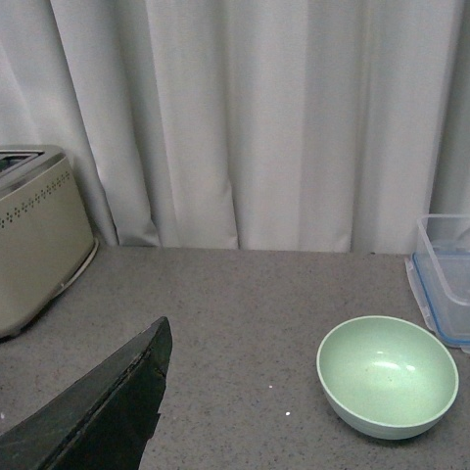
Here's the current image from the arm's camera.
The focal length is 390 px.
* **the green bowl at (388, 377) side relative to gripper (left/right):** right
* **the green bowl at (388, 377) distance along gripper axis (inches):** 8.6
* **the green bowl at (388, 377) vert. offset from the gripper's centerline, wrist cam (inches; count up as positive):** -10.8
